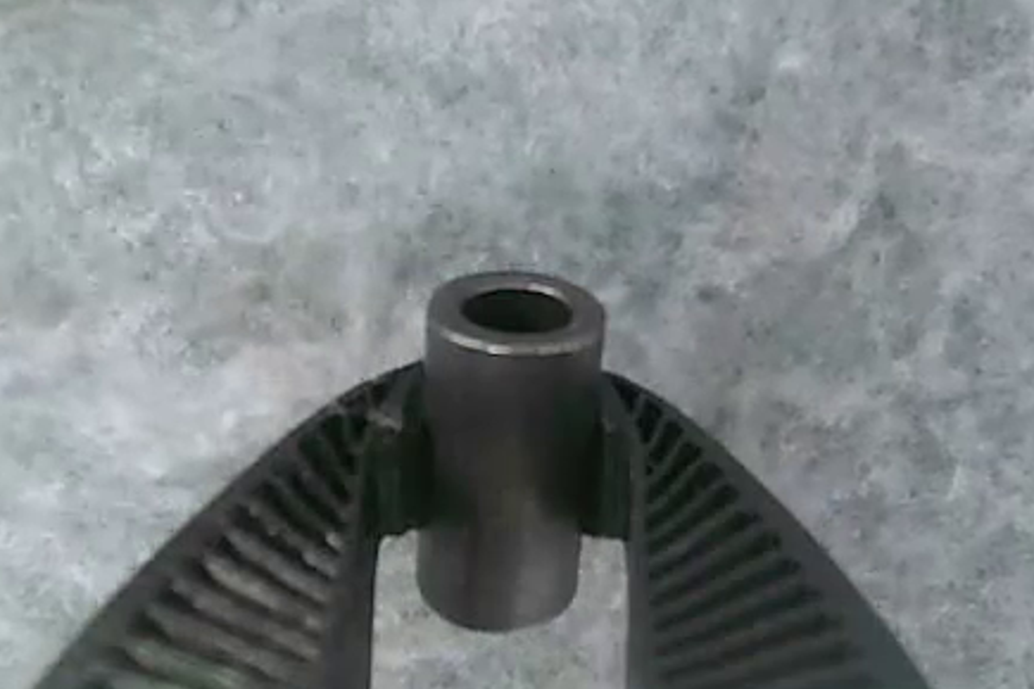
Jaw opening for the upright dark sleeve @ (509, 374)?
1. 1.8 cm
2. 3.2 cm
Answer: 1. 1.8 cm
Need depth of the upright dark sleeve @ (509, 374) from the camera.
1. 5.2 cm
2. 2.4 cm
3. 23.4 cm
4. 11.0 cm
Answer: 4. 11.0 cm
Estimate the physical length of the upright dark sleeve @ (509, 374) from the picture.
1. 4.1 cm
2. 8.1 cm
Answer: 1. 4.1 cm
